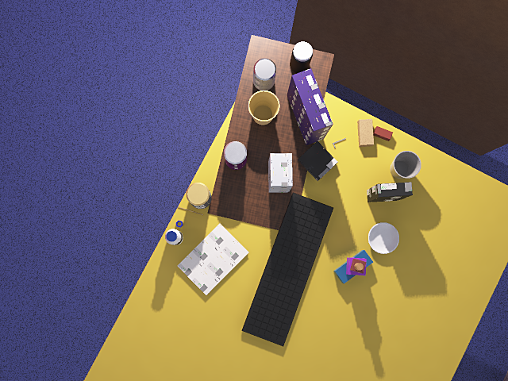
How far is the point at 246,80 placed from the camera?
1.98 metres

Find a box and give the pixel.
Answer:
(309, 106)

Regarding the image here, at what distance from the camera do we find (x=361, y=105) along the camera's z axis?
2.90m

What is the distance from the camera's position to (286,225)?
192.1 centimetres

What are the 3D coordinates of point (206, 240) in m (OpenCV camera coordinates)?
(-0.140, 0.149, 1.920)

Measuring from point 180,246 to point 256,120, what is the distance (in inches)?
17.21

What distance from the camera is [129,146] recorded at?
2865 millimetres

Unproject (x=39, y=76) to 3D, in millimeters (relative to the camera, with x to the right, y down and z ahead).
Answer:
(-959, -509, 2894)

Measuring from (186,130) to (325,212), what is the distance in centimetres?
112.7

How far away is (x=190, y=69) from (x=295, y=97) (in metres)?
1.18

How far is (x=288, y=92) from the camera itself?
1.93 m

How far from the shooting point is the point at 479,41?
1.93 m

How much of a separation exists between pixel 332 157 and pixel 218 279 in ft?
1.62

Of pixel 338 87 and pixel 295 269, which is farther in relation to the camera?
pixel 338 87

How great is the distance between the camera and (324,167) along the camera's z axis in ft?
6.33

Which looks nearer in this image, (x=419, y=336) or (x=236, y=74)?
(x=419, y=336)

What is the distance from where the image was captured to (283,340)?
1887 mm
